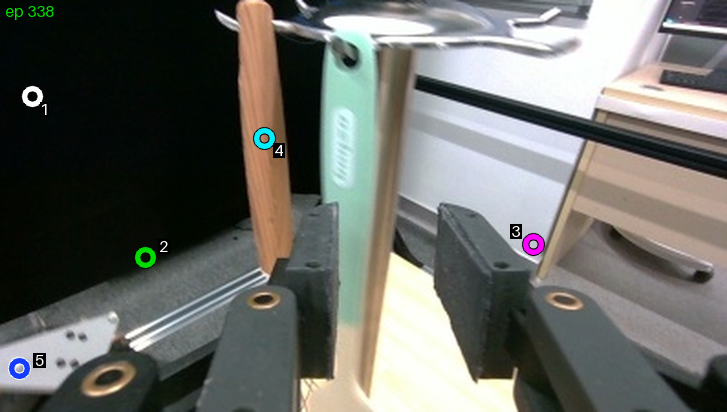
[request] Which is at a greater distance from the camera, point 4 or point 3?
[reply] point 3
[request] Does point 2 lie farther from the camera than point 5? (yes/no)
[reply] yes
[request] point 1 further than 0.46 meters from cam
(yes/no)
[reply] yes
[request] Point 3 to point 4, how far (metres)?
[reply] 1.49
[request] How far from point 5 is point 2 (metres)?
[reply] 1.28
